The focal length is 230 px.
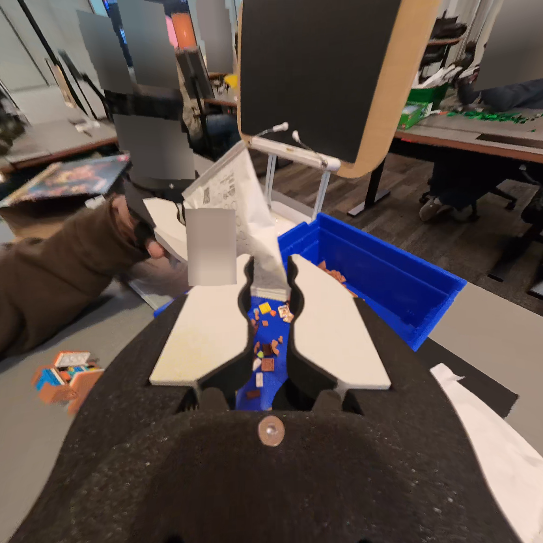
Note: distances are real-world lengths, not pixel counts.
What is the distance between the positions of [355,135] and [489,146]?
46.55 inches

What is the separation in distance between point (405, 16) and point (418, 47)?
0.114 ft

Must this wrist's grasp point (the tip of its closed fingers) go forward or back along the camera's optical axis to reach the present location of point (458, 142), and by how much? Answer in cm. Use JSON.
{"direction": "forward", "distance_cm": 96.5}

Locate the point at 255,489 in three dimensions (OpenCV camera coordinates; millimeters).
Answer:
(-3, 40, 42)

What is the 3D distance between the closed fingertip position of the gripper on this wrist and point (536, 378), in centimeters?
36.3

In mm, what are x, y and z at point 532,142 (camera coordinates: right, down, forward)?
(1160, -572, 1012)

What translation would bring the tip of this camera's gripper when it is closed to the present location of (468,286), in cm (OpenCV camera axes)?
(31.8, 3.3, 22.2)

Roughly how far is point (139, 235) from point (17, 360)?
314 millimetres

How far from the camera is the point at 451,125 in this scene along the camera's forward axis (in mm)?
1263

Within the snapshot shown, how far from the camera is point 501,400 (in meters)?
0.257

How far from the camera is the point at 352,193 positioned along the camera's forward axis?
7.341 ft

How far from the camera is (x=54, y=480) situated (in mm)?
45

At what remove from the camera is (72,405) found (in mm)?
264

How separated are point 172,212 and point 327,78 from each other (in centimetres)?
29.6

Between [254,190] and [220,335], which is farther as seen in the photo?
[254,190]

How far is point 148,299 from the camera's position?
0.381 m

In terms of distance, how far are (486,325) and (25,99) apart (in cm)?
780.6

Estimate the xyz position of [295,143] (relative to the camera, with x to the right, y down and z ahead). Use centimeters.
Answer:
(4.2, -22.6, 40.1)

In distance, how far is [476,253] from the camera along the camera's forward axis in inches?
60.69

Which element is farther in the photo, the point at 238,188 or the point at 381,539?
the point at 238,188

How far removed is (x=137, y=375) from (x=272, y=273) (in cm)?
8.7

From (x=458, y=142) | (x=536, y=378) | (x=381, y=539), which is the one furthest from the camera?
(x=458, y=142)

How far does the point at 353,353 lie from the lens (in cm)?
7.2

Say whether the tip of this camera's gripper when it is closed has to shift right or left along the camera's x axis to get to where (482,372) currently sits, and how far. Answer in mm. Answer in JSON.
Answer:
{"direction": "right", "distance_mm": 257}

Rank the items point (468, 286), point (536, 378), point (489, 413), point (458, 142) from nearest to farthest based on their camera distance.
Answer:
point (489, 413)
point (536, 378)
point (468, 286)
point (458, 142)

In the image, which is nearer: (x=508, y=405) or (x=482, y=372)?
(x=508, y=405)

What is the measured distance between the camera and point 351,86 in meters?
0.304
